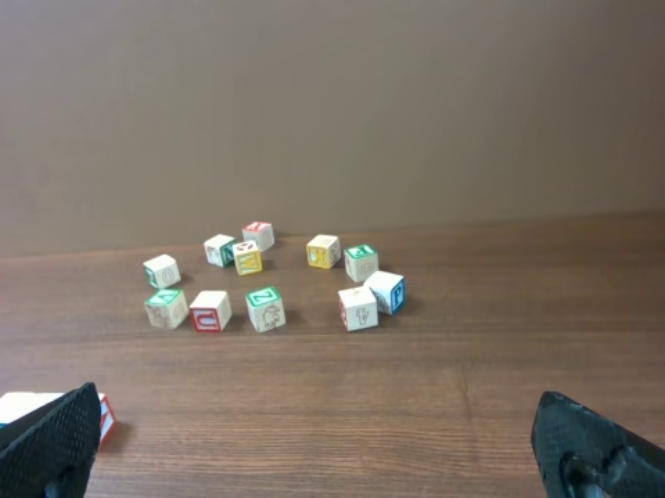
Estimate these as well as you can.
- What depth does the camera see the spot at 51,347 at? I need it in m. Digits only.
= 0.449
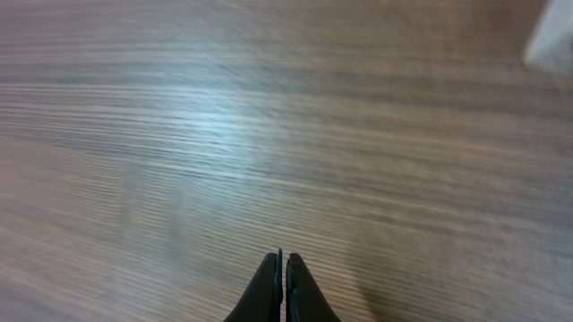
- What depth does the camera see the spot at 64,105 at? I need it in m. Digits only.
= 0.192
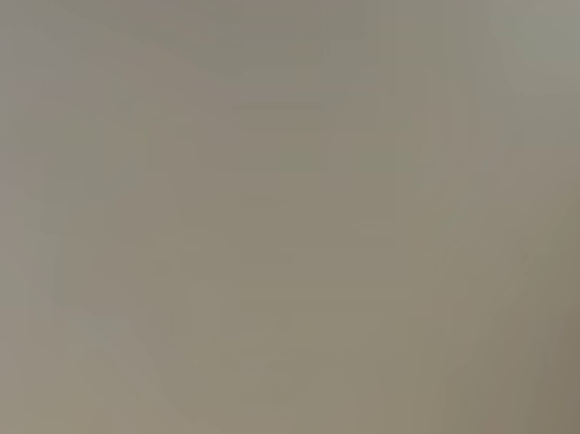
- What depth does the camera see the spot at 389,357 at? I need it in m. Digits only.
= 0.647
